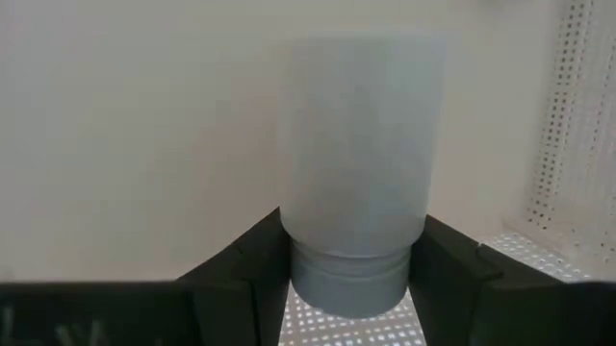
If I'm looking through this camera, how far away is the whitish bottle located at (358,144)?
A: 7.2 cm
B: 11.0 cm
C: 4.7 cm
A
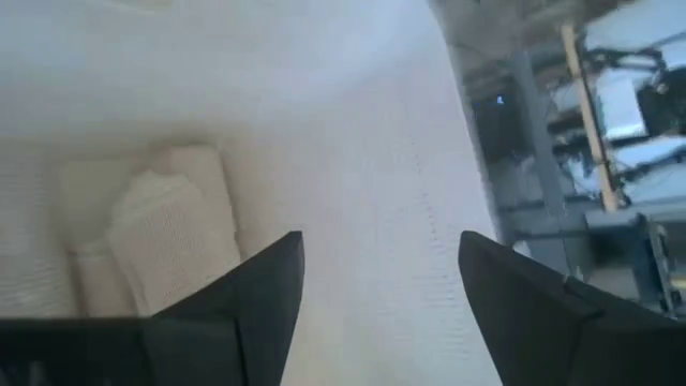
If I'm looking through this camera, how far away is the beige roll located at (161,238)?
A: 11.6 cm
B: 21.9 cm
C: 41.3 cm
B
